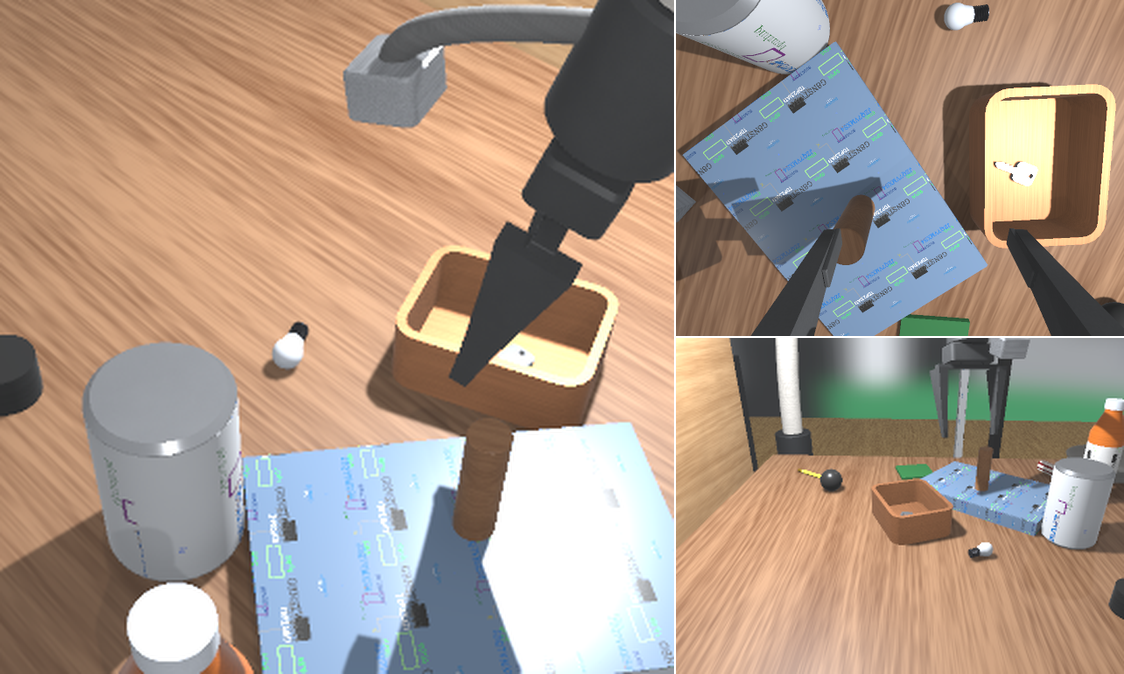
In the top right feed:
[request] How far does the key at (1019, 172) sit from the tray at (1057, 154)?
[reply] Approximately 3.8 centimeters
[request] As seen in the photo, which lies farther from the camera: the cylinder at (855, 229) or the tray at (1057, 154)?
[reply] The tray
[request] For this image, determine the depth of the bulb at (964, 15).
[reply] Approximately 20.4 centimeters
